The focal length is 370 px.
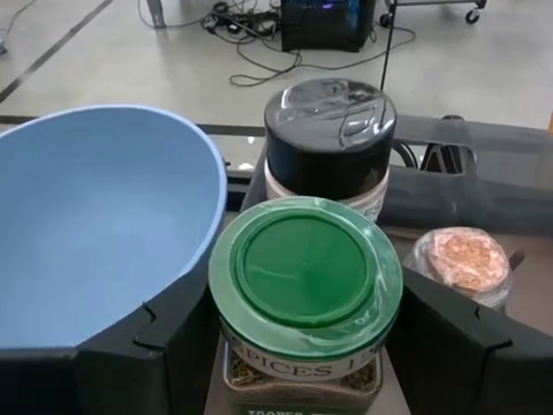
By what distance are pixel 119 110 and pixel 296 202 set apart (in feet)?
0.52

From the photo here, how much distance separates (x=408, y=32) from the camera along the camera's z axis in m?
2.26

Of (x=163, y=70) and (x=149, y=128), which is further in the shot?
(x=163, y=70)

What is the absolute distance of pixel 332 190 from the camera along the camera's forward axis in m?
0.12

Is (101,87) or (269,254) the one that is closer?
(269,254)

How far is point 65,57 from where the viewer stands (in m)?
2.22

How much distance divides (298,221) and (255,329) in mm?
28

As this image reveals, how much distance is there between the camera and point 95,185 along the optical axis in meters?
0.22

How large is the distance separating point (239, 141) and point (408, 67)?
3.406 ft

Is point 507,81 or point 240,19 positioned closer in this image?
point 507,81

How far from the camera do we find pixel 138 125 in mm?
209

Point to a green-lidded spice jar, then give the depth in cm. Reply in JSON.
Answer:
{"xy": [305, 283], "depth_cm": 8.2}

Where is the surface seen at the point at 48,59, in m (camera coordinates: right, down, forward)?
(-1.392, -0.904, 2.202)

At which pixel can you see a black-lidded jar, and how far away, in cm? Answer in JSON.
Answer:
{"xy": [328, 130], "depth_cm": 12.3}

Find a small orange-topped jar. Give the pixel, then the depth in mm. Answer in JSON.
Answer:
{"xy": [456, 259], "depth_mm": 145}

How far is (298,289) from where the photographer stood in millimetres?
81

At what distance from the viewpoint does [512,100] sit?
5.791 ft

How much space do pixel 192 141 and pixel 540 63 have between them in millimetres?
2385

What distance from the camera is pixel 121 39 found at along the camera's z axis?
234.0 centimetres

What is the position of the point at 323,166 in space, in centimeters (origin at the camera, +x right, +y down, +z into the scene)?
(1.5, -1.3, 11.9)
